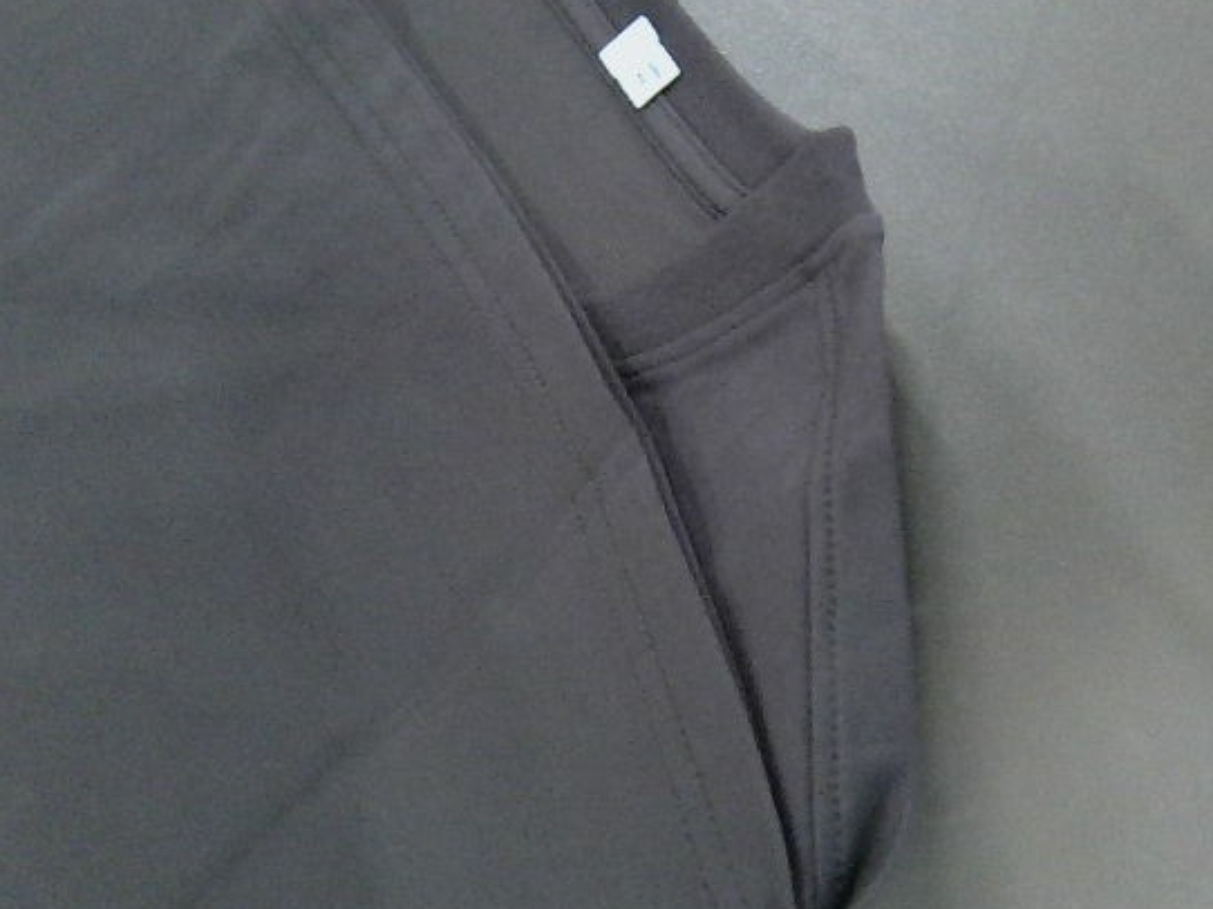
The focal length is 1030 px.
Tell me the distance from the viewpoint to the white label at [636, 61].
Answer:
24.2 cm
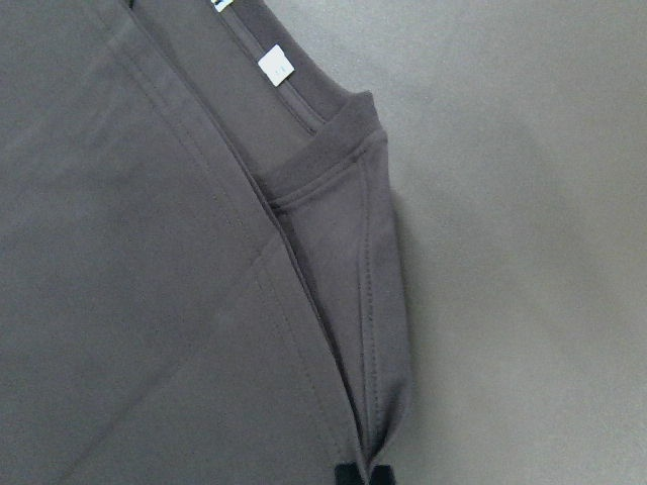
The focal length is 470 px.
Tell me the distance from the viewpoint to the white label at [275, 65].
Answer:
24.4 cm
